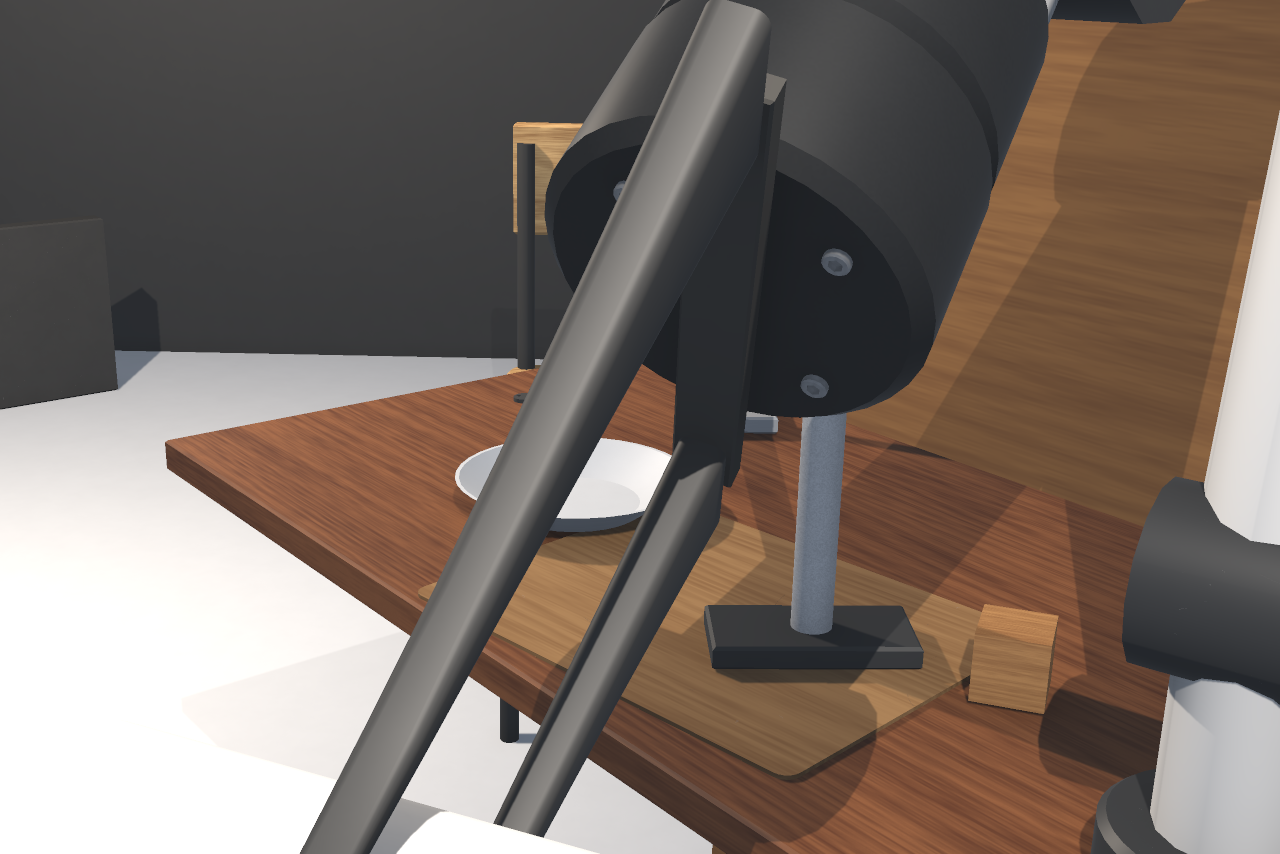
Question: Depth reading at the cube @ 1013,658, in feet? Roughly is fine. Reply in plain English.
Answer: Approximately 3 ft.

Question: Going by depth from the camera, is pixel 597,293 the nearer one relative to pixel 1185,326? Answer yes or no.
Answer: yes

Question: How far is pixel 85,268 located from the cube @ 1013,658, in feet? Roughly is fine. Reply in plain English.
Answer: Roughly 11 ft.

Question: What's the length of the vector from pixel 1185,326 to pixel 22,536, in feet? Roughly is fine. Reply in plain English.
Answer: Somewhere around 8 ft.

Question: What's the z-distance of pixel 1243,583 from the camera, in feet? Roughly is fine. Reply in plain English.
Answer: It's roughly 2 ft from the lens.

